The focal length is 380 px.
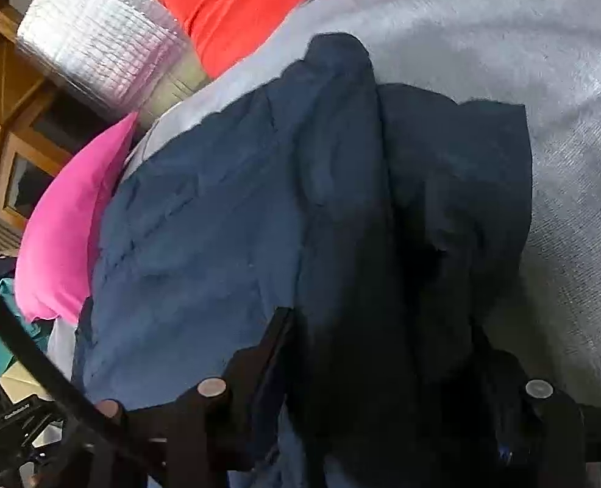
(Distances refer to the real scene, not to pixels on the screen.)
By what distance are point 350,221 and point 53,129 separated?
112.0 cm

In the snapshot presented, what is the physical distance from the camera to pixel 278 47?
491 millimetres

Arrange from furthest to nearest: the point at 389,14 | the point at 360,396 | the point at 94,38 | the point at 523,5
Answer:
the point at 94,38 → the point at 389,14 → the point at 523,5 → the point at 360,396

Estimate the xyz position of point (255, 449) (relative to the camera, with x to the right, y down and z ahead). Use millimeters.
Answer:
(-12, 45, 74)

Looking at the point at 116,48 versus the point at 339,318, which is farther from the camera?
the point at 116,48

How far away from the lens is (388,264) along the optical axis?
116 millimetres

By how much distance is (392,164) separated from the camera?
0.138 metres

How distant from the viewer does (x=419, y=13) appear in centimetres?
25.0

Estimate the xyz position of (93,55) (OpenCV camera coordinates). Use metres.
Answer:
(-0.612, -0.505, 0.844)

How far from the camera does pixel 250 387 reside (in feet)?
0.280

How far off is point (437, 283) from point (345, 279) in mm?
29

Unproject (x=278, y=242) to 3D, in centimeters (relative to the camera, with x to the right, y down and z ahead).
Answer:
(-0.9, -0.1, 14.6)

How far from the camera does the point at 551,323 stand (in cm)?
10.9

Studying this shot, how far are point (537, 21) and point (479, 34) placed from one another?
41 millimetres

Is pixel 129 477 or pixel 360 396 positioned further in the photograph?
pixel 360 396

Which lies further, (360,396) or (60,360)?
(60,360)

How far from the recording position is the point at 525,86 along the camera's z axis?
15.4 centimetres

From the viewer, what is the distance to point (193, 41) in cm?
72.5

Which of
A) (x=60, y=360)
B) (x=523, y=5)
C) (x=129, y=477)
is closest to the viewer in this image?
(x=129, y=477)

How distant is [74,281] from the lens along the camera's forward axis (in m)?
0.559

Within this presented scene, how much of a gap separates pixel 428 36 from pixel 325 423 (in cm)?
25.6

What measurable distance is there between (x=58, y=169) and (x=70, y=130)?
13.5cm
